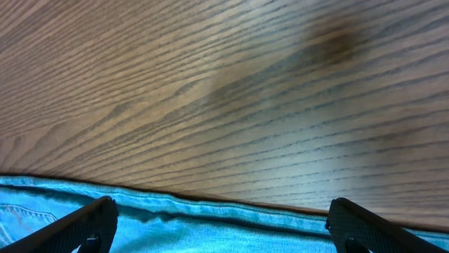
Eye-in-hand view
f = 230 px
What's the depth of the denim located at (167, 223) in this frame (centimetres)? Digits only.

22.3

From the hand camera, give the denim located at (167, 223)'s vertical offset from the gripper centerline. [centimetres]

10.9 down

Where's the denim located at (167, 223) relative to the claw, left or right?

left

